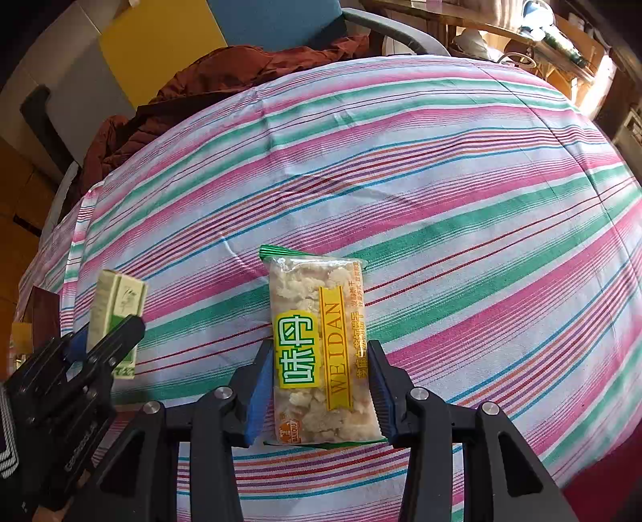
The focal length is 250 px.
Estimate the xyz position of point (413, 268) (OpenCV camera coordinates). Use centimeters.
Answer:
(5.6, -0.8, 14.0)

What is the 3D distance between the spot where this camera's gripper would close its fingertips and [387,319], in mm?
40

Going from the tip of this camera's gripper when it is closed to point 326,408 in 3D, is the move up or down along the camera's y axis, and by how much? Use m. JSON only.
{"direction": "down", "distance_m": 0.022}

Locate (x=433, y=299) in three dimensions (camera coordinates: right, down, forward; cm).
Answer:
(6.6, 1.1, 13.2)

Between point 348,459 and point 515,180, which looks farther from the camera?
point 515,180

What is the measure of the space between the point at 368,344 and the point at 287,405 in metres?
0.05

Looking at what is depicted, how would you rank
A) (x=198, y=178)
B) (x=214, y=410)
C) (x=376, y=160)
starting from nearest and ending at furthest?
(x=214, y=410) < (x=376, y=160) < (x=198, y=178)

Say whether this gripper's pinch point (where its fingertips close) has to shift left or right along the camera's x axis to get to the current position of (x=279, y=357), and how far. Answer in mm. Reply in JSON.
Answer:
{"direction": "left", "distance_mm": 20}

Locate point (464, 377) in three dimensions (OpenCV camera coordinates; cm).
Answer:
(8.1, 5.4, 11.3)

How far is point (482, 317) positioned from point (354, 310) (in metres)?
0.08

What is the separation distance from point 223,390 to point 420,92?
0.999 ft

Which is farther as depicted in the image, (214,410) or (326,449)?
(326,449)

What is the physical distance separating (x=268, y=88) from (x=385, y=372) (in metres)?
0.33

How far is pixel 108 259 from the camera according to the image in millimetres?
198

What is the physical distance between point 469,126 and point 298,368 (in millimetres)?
247

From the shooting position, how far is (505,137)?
158mm

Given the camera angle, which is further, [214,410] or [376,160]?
[376,160]

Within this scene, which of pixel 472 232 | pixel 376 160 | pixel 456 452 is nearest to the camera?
pixel 456 452

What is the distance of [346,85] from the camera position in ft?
0.70

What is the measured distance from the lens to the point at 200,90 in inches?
11.55

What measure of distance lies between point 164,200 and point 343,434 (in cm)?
24.9

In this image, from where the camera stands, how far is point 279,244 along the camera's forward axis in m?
0.16

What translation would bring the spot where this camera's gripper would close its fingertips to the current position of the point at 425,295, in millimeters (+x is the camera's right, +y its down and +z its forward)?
(60, -28, 4)

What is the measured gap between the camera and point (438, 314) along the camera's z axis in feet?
0.42

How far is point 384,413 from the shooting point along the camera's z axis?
0.08m

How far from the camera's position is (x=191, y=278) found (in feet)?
0.55

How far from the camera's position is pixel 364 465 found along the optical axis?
107 mm
